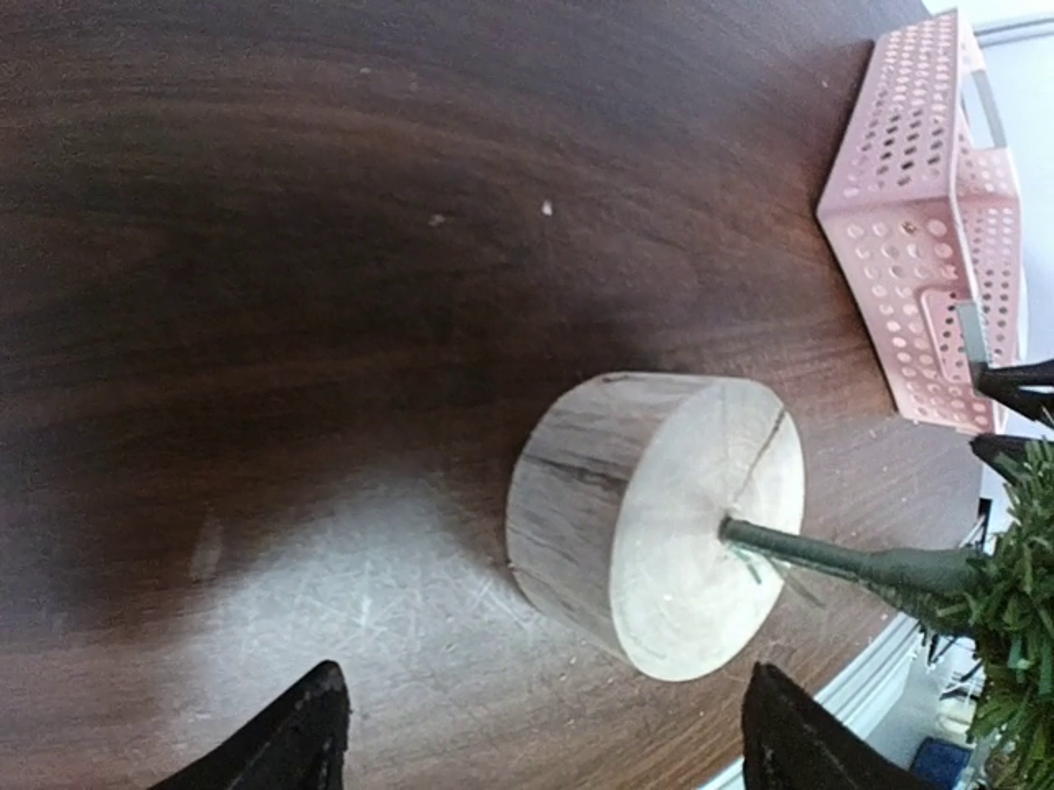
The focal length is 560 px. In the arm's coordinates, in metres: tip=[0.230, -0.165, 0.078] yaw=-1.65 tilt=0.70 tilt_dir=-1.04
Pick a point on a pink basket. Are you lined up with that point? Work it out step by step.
Pink basket: at (919, 206)
Spot straight below the gripper: (405, 585)
Offset right in the image ≈ 0.217 m
Offset up in the image ≈ 0.147 m
Image right, in the arm's axes = (cos(yaw), sin(yaw)) = (cos(-1.65), sin(-1.65)) = (-0.079, -0.997)
Image up, in the arm's axes = (-sin(yaw), cos(yaw)) = (0.997, -0.079)
Move = offset right × image right + offset up × image up = 0.217 × (-0.079, -0.997) + 0.147 × (0.997, -0.079) = (0.129, -0.228) m
Goal = tip + move = (0.230, -0.165) + (0.129, -0.228) = (0.359, -0.393) m
Distance to move = √(0.129² + (-0.228)²) = 0.262 m
Lined up (within 0.02 m)? 0.262 ≥ 0.02, so no
